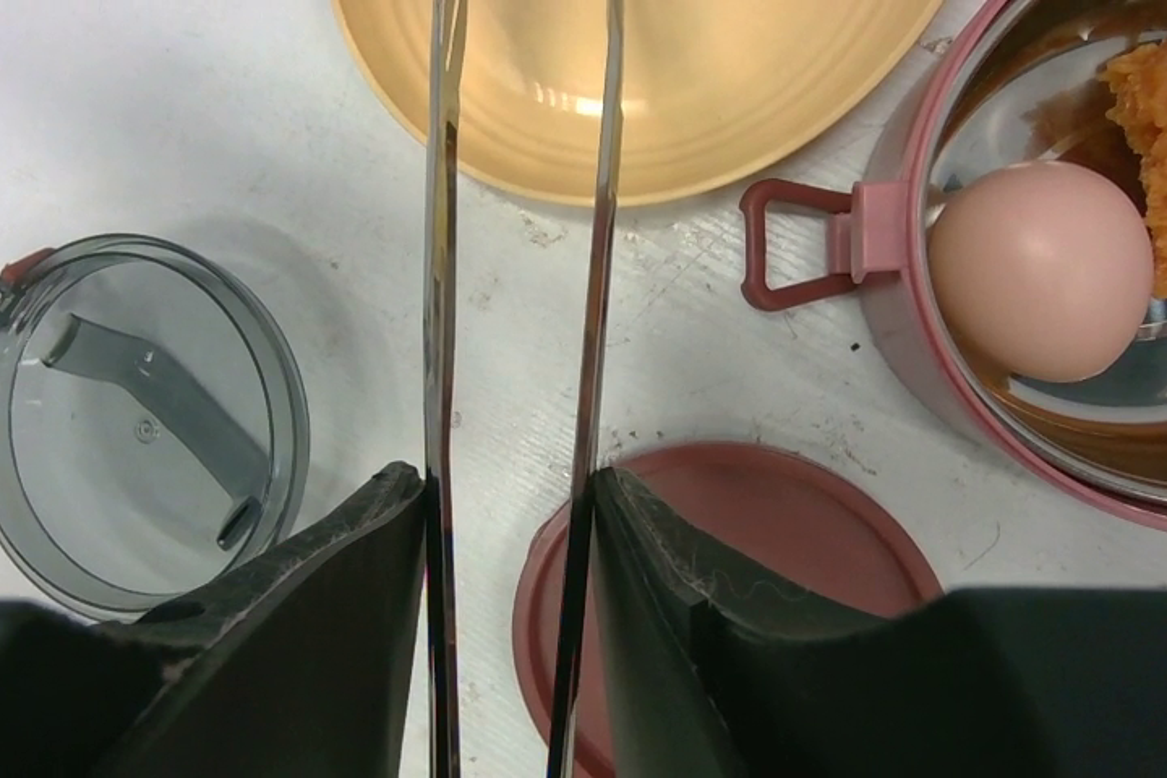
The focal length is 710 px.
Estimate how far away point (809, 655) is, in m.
0.04
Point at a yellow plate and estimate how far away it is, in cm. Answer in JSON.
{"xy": [746, 68], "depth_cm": 21.9}
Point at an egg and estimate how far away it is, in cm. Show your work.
Position in the image: (1038, 243)
Endpoints: (1040, 162), (1040, 380)
Size in the image = 380 - 162 = 218 px
True size ≈ 5.6 cm
Depth = focal length × true size / size in the image = 710 × 5.6 / 218 = 18.2 cm
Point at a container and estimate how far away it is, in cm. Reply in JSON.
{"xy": [140, 438], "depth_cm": 30.6}
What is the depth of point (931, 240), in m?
0.19
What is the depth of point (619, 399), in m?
0.25
